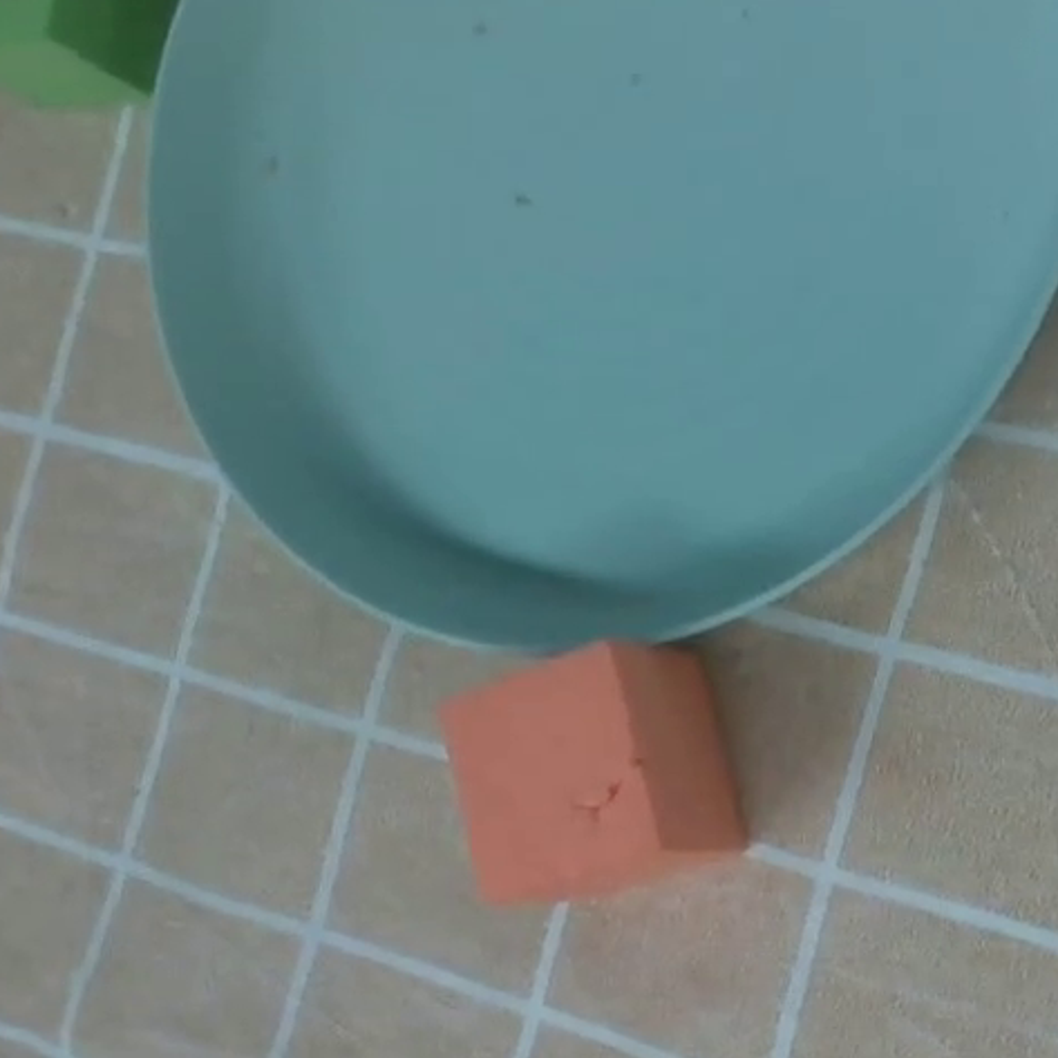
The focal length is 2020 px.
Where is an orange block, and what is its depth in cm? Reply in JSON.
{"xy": [593, 770], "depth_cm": 32.7}
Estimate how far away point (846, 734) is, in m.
0.348
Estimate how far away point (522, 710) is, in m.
0.333
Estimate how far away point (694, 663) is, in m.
0.354
